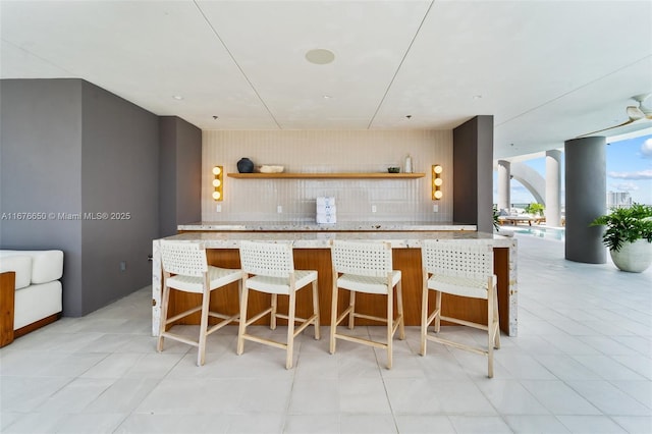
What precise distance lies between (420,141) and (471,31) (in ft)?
9.16

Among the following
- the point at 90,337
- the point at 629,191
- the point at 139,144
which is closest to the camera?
the point at 90,337

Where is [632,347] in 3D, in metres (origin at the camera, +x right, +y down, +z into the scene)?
(2.49, 1.07, 2.29)

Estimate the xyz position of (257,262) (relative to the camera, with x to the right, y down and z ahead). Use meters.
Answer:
(-0.53, 0.35, 2.15)

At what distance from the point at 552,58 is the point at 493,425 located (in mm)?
2870

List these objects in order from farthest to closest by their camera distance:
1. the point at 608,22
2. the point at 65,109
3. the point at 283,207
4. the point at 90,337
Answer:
the point at 283,207, the point at 65,109, the point at 90,337, the point at 608,22

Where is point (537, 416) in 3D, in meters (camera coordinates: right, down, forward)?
(1.17, 1.10, 1.56)

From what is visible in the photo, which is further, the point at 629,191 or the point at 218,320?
the point at 629,191

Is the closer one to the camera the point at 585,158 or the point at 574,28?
the point at 574,28

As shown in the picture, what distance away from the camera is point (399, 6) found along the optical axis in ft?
5.95

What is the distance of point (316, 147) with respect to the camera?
15.8 ft

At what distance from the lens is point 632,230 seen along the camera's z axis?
473 cm

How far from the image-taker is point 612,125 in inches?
181

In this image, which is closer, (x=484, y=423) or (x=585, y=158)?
(x=484, y=423)

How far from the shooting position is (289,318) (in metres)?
2.06

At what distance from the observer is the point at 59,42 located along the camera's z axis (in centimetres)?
222

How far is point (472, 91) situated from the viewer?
3.15m

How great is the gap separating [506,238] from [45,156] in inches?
180

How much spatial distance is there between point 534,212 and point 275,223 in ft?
51.7

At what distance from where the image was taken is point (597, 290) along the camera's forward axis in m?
3.78

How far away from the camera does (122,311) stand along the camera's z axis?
3.07m

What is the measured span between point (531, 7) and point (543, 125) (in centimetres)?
351

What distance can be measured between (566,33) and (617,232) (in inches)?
179
